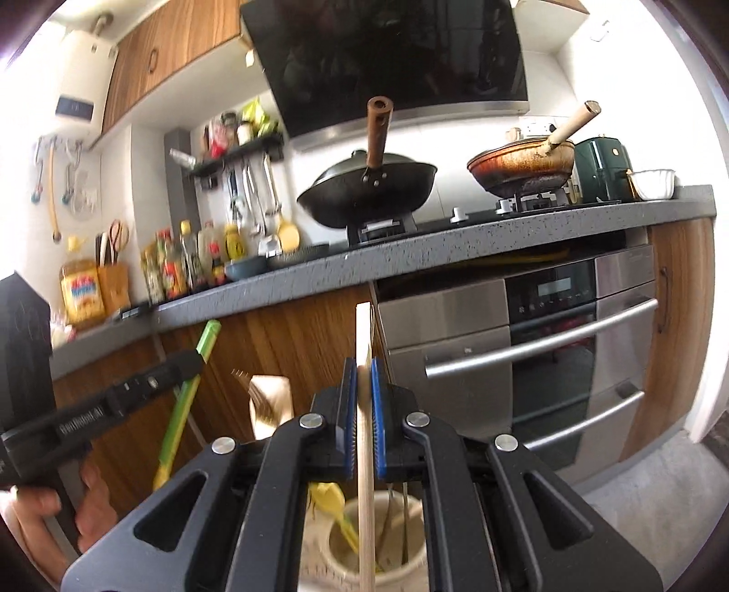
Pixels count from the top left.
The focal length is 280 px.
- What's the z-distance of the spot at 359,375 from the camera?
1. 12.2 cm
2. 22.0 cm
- 1. 12.2 cm
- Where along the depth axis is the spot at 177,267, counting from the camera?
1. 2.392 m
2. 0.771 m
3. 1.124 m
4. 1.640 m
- 2. 0.771 m
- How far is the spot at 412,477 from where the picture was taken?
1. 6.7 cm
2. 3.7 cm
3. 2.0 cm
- 1. 6.7 cm
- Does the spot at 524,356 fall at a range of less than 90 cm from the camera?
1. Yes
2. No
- 1. Yes
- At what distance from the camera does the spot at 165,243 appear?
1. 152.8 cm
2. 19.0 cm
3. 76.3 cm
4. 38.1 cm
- 3. 76.3 cm
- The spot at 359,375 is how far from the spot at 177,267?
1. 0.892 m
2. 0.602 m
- 1. 0.892 m
